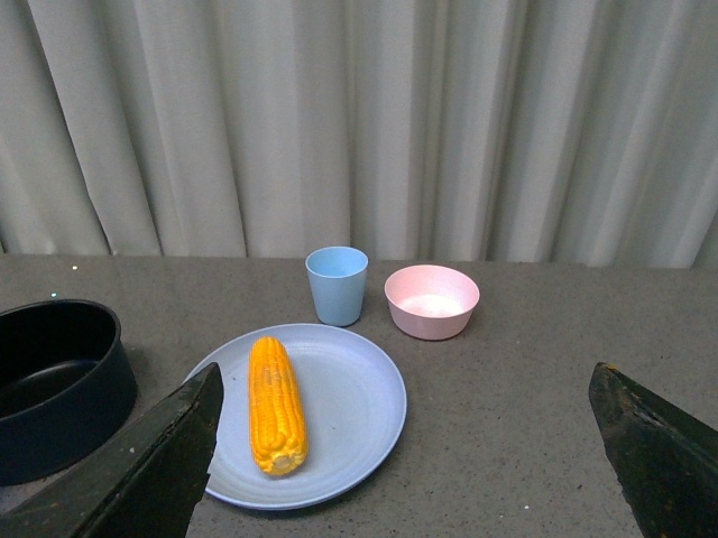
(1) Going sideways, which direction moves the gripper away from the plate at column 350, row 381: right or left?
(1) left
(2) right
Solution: 2
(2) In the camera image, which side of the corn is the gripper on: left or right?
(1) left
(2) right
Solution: 2
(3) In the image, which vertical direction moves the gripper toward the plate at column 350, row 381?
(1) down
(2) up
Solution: 1
